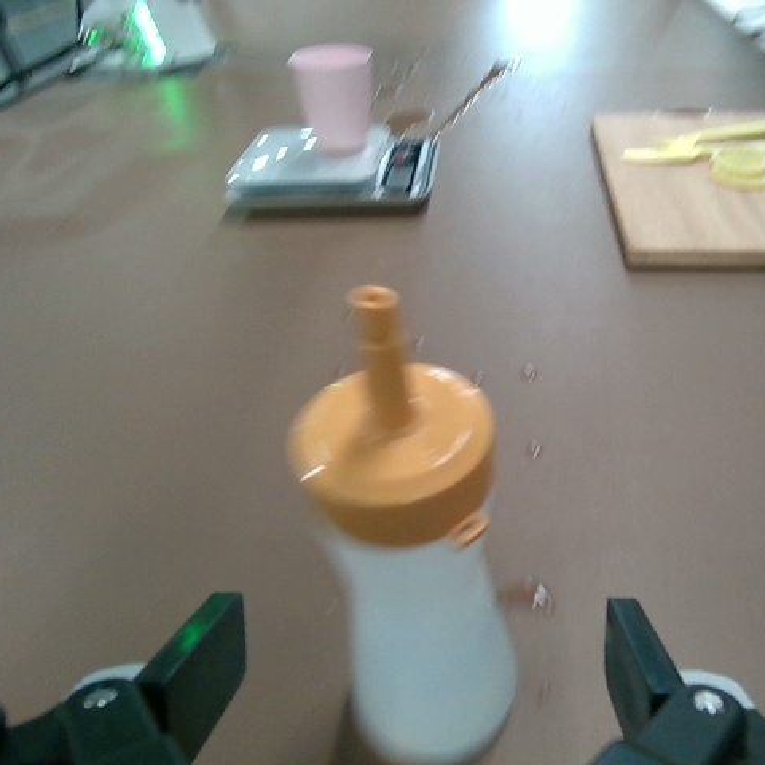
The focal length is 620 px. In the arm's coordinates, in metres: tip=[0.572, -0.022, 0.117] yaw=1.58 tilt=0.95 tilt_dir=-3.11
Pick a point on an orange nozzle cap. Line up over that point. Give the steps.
Orange nozzle cap: at (391, 448)
Going straight down, the gripper lands at: (451, 720)
Offset right in the picture: about -0.006 m
Offset up in the picture: about 0.022 m
Picture right, in the arm's axes = (cos(yaw), sin(yaw)) = (cos(1.58), sin(1.58)) = (-0.009, 1.000)
Picture up, in the arm's axes = (-sin(yaw), cos(yaw)) = (-1.000, -0.009)
Move = offset right * picture right + offset up * picture up = -0.006 * (-0.009, 1.000) + 0.022 * (-1.000, -0.009) = (-0.022, -0.006) m
Goal = tip + move = (0.572, -0.022) + (-0.022, -0.006) = (0.550, -0.028) m
Length of the move = sqrt((-0.022)^2 + (-0.006)^2) = 0.023 m
Lined up before moving (within 0.02 m)? 0.023 >= 0.02, so no
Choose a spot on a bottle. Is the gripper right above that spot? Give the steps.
Bottle: at (421, 639)
Going straight down, the gripper lands at: (451, 720)
Offset right in the picture: about -0.005 m
Offset up in the picture: about 0.006 m
Picture right, in the arm's axes = (cos(yaw), sin(yaw)) = (cos(1.58), sin(1.58)) = (-0.009, 1.000)
Picture up, in the arm's axes = (-sin(yaw), cos(yaw)) = (-1.000, -0.009)
Move = offset right * picture right + offset up * picture up = -0.005 * (-0.009, 1.000) + 0.006 * (-1.000, -0.009) = (-0.006, -0.005) m
Goal = tip + move = (0.572, -0.022) + (-0.006, -0.005) = (0.566, -0.027) m
Length of the move = sqrt((-0.006)^2 + (-0.005)^2) = 0.008 m
Lined up (within 0.02 m)? 0.008 < 0.02, so yes
